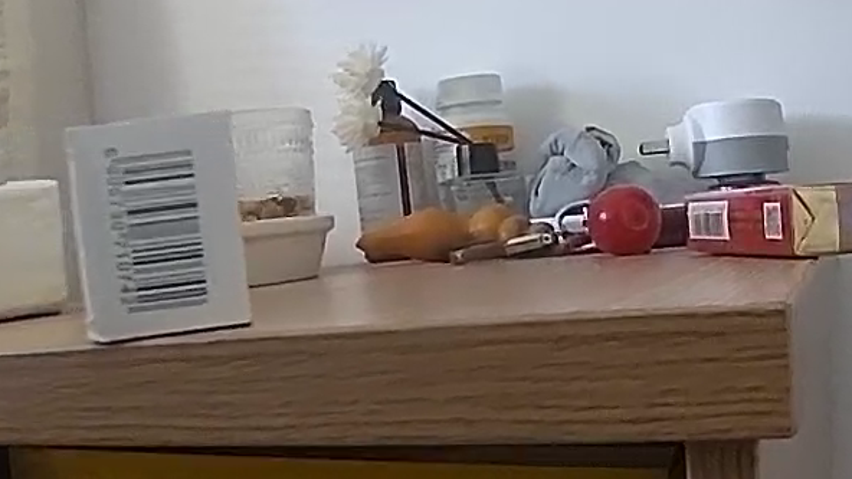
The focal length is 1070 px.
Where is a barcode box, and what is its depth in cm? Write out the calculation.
Pixel: (156, 199)
Opposite edges: (145, 119), (169, 332)
Apparent size = √((169 − 145)² + (332 − 119)²) = 214 px
True size ≈ 5.1 cm
Distance = focal length × true size ÷ apparent size = 1070 × 5.1 ÷ 214 = 25.5 cm
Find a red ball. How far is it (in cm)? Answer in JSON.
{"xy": [621, 217], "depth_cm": 43.4}
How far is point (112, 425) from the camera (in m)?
0.26
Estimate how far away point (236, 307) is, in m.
0.25
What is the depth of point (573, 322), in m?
0.20
